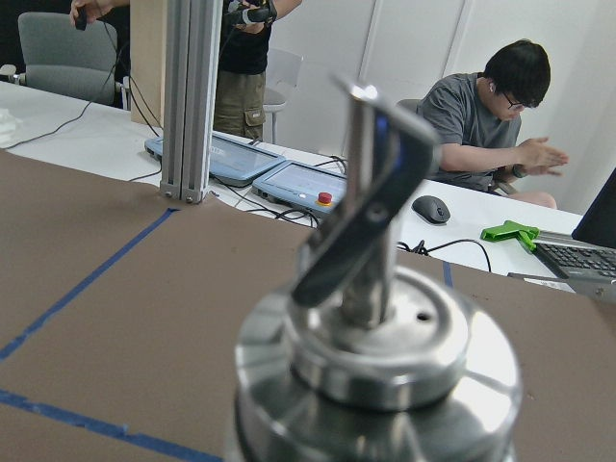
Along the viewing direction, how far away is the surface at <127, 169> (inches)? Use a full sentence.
The range from the camera to the surface at <127, 169> is 39.0 inches.
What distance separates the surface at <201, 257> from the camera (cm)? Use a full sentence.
The estimated depth of the surface at <201, 257> from the camera is 55.0 centimetres.
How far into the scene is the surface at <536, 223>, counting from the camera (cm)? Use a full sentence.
Relative to the camera, the surface at <536, 223> sits at a depth of 113.5 centimetres.
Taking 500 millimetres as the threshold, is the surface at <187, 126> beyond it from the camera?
yes
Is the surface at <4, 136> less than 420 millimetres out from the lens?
no
